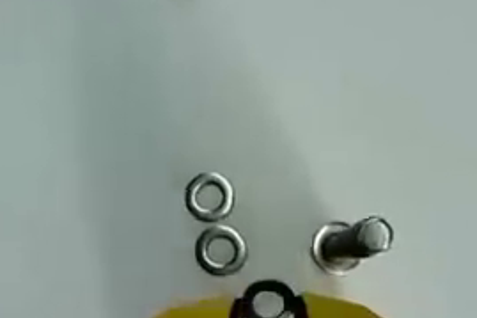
> Hey, how wide's the washer at pixel (210, 178)?
0.7 in
> From this vantage point, how far off is the washer at pixel (210, 178)?
5.8 in
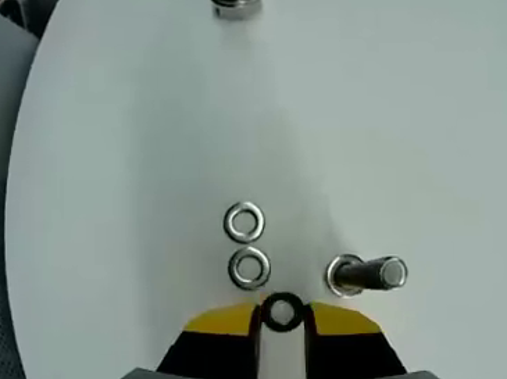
> From this vantage point, how far off is the washer at pixel (243, 206)?
5.4 in
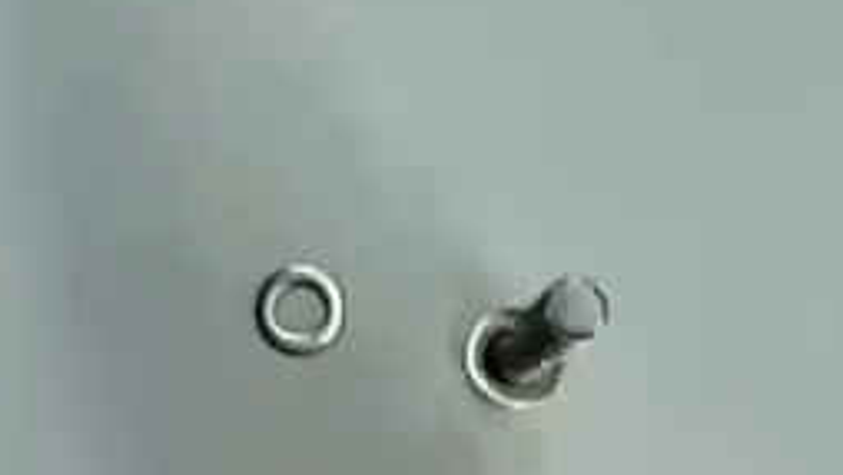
> From this vantage point, how far off is the small silver metal washer at pixel (300, 277)?
5.9 in
